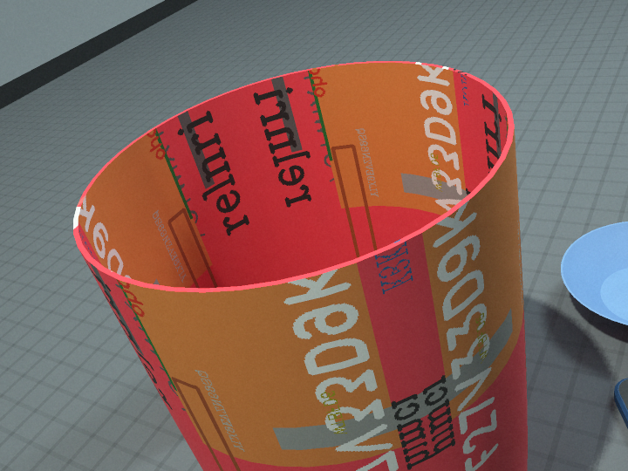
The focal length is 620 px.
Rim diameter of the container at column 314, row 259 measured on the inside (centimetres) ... 13.6
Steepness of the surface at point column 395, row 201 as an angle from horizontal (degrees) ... 90
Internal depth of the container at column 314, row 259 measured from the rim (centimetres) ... 18.6
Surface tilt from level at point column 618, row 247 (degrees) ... 41
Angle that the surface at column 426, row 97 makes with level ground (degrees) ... 90
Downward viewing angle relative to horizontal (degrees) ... 33
